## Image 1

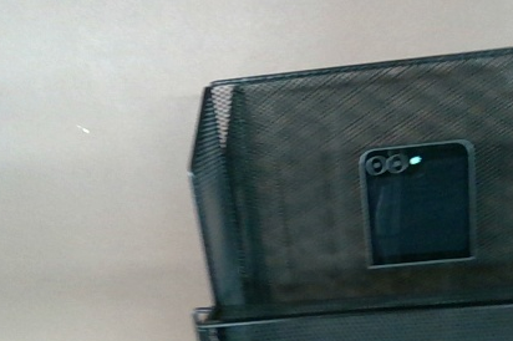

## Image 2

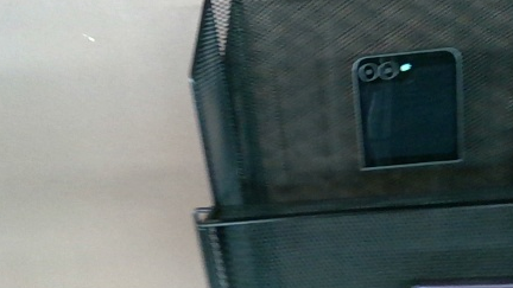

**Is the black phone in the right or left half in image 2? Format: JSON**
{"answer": "right"}

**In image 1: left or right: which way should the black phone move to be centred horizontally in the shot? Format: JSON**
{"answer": "left"}

